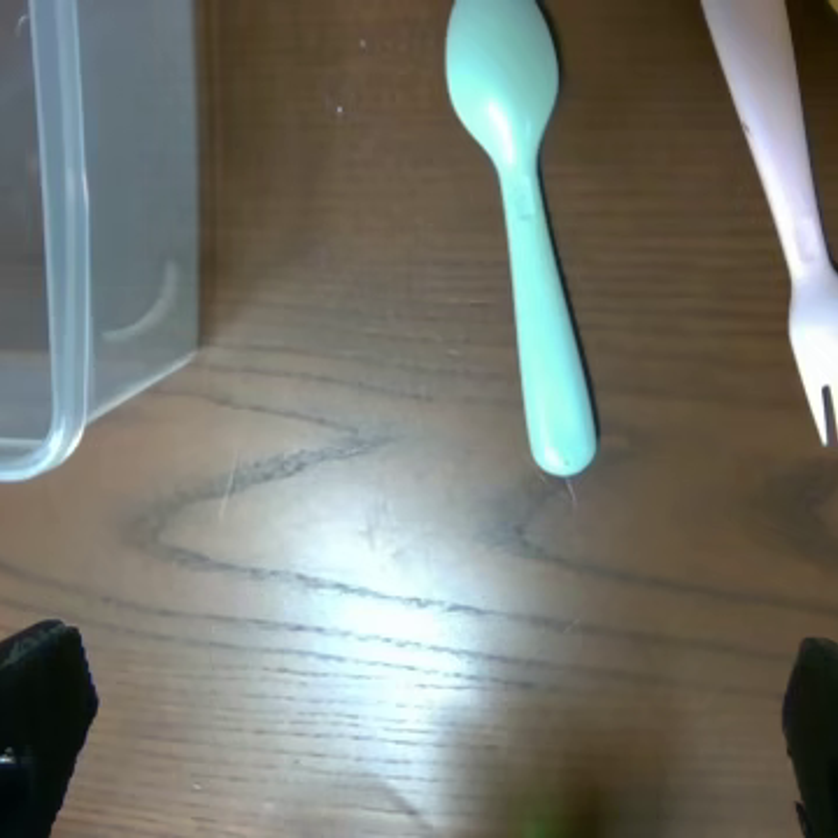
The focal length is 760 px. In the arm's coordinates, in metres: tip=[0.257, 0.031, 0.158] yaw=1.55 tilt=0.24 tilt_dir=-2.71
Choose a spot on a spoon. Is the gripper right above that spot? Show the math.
Spoon: pixel (503, 54)
Going straight down, the gripper lands at: (482, 413)
Error right in the image ≈ 0.005 m
Error up in the image ≈ 0.114 m
Image right, in the arm's axes = (cos(yaw), sin(yaw)) = (cos(1.55), sin(1.55)) = (0.021, 1.000)
Image up, in the arm's axes = (-sin(yaw), cos(yaw)) = (-1.000, 0.021)
Move = error right × image right + error up × image up = 0.005 × (0.021, 1.000) + 0.114 × (-1.000, 0.021) = (-0.114, 0.007) m
Target = tip + move = (0.257, 0.031) + (-0.114, 0.007) = (0.143, 0.038) m
Length of the move = √((-0.114)² + 0.007²) = 0.114 m
Lined up (within 0.02 m)? 0.114 ≥ 0.02, so no
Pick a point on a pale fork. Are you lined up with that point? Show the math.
Pale fork: pixel (834, 322)
Going straight down, the gripper lands at: (482, 413)
Error right in the image ≈ 0.108 m
Error up in the image ≈ 0.034 m
Image right, in the arm's axes = (cos(yaw), sin(yaw)) = (cos(1.55), sin(1.55)) = (0.021, 1.000)
Image up, in the arm's axes = (-sin(yaw), cos(yaw)) = (-1.000, 0.021)
Move = error right × image right + error up × image up = 0.108 × (0.021, 1.000) + 0.034 × (-1.000, 0.021) = (-0.032, 0.109) m
Target = tip + move = (0.257, 0.031) + (-0.032, 0.109) = (0.225, 0.140) m
Length of the move = √((-0.032)² + 0.109²) = 0.114 m
Lined up (within 0.02 m)? 0.114 ≥ 0.02, so no
